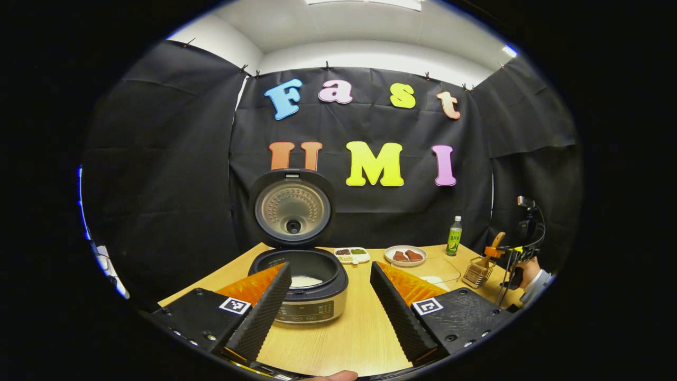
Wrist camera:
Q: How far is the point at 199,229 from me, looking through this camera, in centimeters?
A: 67.8 cm
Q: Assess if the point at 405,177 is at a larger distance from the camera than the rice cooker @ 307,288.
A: yep
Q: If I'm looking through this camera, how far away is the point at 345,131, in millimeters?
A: 979 mm
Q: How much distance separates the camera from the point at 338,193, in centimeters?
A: 97.2 cm
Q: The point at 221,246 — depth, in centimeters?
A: 80.0 cm
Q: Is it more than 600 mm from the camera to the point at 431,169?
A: yep
